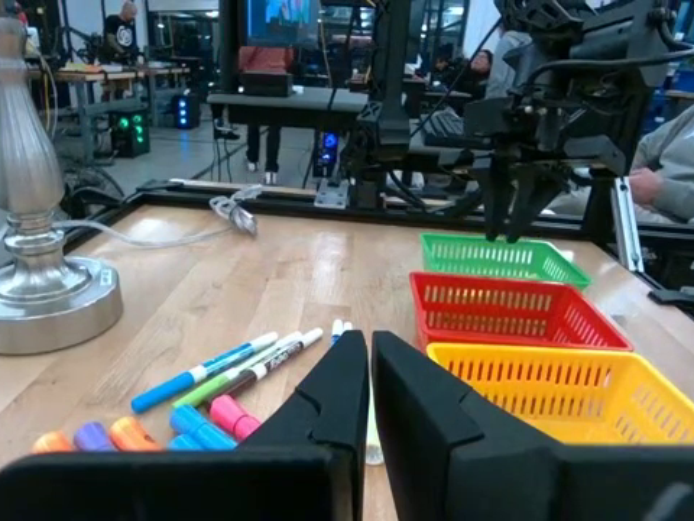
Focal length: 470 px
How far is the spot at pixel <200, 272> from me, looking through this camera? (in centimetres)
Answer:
about 53.7 centimetres
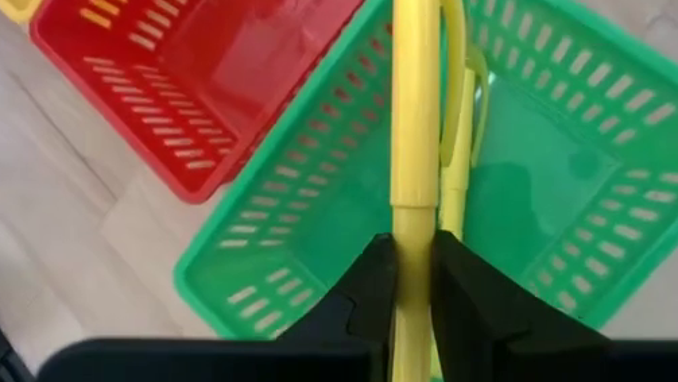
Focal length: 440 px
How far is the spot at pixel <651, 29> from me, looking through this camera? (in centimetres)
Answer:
about 15.5 centimetres
